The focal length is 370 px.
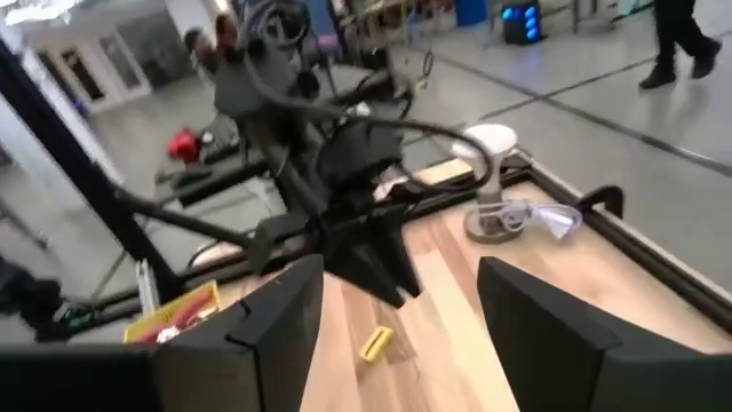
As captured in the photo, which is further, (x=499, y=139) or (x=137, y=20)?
(x=137, y=20)

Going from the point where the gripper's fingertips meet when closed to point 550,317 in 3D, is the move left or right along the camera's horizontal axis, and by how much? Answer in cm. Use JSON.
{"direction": "right", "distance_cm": 2.5}

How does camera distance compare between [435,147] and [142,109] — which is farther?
[142,109]

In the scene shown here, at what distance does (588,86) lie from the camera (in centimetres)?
307.8

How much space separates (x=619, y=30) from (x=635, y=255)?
4.597 m

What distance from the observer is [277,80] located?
29.1 cm

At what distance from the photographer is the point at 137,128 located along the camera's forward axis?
467.8 cm

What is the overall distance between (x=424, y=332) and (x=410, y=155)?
2.597m

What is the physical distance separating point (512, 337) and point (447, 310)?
18.16 inches

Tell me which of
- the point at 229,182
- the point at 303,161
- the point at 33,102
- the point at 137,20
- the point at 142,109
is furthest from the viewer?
the point at 142,109

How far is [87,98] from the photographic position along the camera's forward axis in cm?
473.2

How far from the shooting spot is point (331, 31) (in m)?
0.940

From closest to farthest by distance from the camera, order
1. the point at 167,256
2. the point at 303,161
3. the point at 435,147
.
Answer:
the point at 303,161 → the point at 167,256 → the point at 435,147

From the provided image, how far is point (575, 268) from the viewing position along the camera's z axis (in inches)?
20.51

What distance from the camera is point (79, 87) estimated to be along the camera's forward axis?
183.30 inches

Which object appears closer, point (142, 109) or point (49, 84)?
point (49, 84)

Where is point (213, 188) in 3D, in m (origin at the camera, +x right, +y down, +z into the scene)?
(-0.441, -0.056, 1.063)

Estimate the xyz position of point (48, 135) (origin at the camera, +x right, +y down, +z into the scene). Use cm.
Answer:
(-46.5, -10.6, 53.7)

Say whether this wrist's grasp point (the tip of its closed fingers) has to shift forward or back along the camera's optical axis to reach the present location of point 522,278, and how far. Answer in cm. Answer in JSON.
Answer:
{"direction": "back", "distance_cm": 2.2}

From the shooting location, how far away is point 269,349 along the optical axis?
64 millimetres

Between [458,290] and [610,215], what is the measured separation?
26.4cm

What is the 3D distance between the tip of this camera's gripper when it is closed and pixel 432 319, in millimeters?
439

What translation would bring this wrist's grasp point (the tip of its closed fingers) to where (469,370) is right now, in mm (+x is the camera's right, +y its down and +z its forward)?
(113, 176, 333)

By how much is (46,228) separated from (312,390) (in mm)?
4350

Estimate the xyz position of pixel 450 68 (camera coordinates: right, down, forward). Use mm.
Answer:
(1021, -1703, 4506)

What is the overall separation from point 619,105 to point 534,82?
2.977 ft

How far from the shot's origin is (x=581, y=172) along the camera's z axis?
2.166 m
